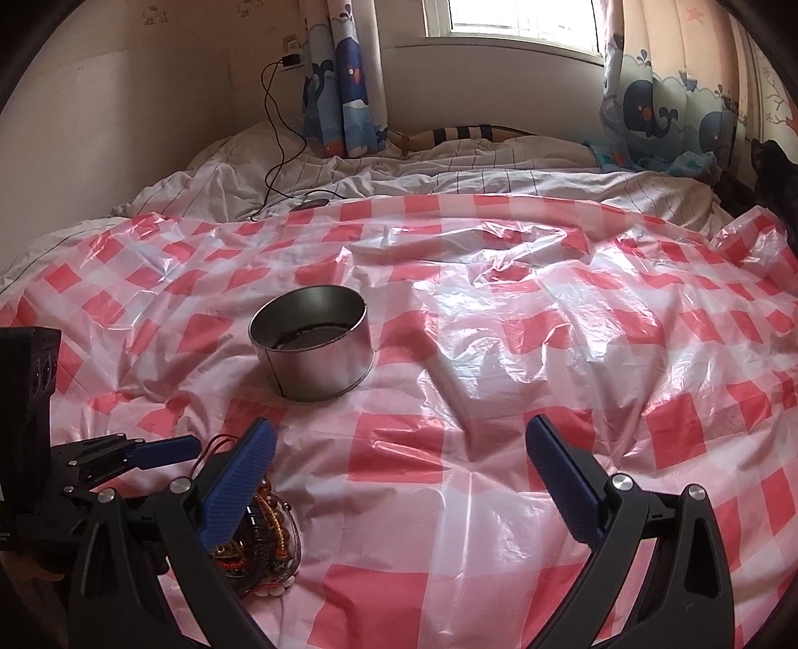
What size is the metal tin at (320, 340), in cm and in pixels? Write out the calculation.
Actual size ≈ 8.7 cm
Opposite edges: (262, 364), (368, 322)
Size in the image = √((368 - 262)² + (364 - 322)²) = 114 px
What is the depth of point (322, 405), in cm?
22.2
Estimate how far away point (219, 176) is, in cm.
57.5
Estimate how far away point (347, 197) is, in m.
0.625
